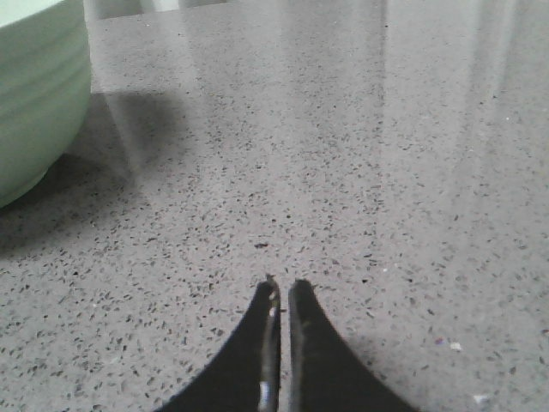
- more distant: the surface at (x=311, y=39) or the green bowl located at (x=33, y=93): The surface at (x=311, y=39)
- more distant: the surface at (x=128, y=348) or the surface at (x=536, y=30): The surface at (x=536, y=30)
- more distant: the surface at (x=382, y=159) or the surface at (x=450, y=202): The surface at (x=382, y=159)
- more distant: the surface at (x=493, y=123) or the surface at (x=497, y=332): The surface at (x=493, y=123)
- d(the surface at (x=311, y=39), the surface at (x=382, y=159)): 228 mm
- true distance the green bowl located at (x=33, y=93) to the surface at (x=536, y=30): 387 mm
